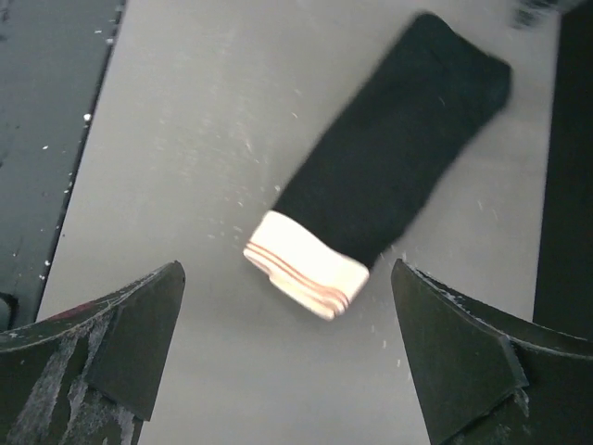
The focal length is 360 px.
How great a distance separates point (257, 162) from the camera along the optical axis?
26.4cm

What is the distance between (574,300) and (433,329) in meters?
0.237

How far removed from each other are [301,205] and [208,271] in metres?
0.082

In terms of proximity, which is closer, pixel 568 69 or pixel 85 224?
pixel 85 224

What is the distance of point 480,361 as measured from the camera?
85mm

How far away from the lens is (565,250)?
284 mm

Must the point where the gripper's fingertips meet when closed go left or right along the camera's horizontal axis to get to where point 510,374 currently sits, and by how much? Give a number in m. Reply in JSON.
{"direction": "right", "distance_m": 0.048}

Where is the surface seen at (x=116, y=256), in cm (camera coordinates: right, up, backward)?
(-12.5, -2.1, -25.1)

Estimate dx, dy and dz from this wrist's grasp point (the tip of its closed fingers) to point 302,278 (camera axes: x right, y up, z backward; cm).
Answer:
(0.8, -1.5, -9.5)

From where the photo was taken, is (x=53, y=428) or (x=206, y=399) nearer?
(x=53, y=428)

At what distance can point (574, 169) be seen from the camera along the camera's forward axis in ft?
0.919

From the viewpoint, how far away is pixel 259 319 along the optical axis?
0.271 meters

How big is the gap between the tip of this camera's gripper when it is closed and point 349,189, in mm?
126

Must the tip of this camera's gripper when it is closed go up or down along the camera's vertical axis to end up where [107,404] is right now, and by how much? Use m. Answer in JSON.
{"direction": "down", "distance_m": 0.026}

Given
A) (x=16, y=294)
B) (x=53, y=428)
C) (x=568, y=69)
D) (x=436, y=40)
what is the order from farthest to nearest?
(x=568, y=69) > (x=436, y=40) > (x=16, y=294) > (x=53, y=428)

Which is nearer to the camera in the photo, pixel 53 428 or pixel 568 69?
pixel 53 428

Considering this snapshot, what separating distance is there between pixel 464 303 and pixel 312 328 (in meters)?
0.188

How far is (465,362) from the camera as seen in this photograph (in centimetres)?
9.2

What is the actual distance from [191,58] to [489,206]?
0.848 ft

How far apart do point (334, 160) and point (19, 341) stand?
0.221 meters

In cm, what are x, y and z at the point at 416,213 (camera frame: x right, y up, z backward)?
(8.7, 0.9, -26.4)

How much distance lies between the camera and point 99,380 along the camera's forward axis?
3.48 inches

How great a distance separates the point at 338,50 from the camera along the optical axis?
0.269 metres

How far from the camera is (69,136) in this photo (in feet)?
0.788

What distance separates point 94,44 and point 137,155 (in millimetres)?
77

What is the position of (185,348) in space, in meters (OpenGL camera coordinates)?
(-0.080, -0.089, -0.263)

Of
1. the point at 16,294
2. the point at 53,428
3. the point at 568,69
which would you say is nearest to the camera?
the point at 53,428
